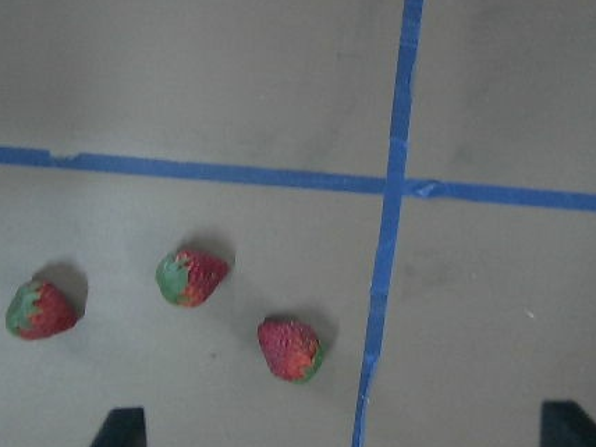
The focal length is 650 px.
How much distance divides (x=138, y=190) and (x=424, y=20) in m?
0.178

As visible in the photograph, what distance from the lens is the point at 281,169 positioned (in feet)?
1.158

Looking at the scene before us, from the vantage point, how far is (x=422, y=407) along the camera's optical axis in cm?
39.5

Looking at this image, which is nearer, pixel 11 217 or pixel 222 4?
pixel 222 4

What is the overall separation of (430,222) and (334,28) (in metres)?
0.119

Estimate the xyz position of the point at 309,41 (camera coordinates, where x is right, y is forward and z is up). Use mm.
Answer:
(6, 334, 95)

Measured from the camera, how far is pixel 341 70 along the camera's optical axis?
338mm

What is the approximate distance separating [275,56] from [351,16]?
4.5 centimetres

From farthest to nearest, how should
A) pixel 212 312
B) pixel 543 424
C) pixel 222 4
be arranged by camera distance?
pixel 212 312 > pixel 222 4 > pixel 543 424

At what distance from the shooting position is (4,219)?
14.10 inches

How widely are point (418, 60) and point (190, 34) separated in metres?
0.121

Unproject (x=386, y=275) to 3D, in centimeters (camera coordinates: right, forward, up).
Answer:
(5.0, 37.1, -2.9)

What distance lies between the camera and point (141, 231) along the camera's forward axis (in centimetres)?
36.2

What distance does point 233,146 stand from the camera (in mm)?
349

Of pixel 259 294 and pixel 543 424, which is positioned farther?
pixel 259 294

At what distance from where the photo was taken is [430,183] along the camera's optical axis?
35.6cm

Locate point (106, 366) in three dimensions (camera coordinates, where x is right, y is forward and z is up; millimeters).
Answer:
(-113, 385, -84)

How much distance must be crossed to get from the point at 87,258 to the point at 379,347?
0.577ft

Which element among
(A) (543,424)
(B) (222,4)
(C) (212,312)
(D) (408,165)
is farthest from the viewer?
(C) (212,312)

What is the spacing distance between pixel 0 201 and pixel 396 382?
0.249 meters

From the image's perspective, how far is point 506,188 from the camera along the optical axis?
0.358 metres

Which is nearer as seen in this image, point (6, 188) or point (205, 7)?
point (205, 7)

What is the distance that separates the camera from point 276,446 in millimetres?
401
